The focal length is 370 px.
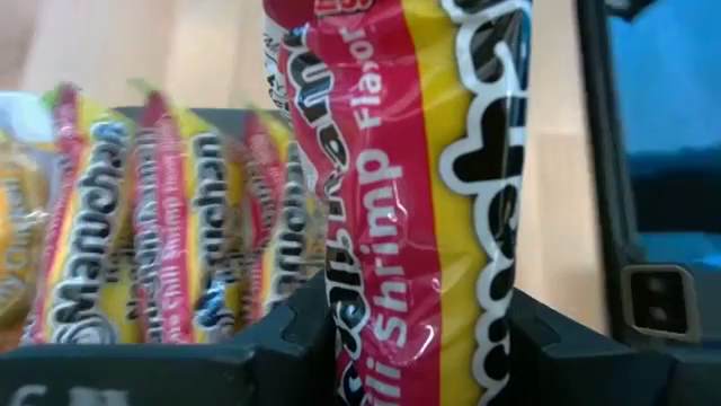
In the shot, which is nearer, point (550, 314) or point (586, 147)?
point (550, 314)

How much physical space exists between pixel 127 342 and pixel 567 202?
29.2 cm

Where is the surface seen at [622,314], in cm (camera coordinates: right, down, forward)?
(18.8, 7.8, 26.2)

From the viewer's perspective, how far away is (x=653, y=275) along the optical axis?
0.24 m

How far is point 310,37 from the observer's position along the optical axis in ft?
0.21

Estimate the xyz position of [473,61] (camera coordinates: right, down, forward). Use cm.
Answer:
(1.7, -2.2, 5.5)

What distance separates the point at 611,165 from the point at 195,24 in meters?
0.34

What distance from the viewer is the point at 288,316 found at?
2.70 inches

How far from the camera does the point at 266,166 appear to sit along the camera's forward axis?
155 millimetres

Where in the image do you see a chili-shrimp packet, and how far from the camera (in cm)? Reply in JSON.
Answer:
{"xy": [411, 214], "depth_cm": 5.8}

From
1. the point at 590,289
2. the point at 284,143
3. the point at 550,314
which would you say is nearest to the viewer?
the point at 550,314

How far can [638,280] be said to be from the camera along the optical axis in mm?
247

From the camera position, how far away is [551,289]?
0.26 m

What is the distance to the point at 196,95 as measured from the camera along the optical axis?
266 millimetres

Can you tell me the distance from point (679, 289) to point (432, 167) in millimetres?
251

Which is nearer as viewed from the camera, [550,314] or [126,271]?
[550,314]

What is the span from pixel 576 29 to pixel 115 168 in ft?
1.21

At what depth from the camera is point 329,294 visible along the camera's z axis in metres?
0.07
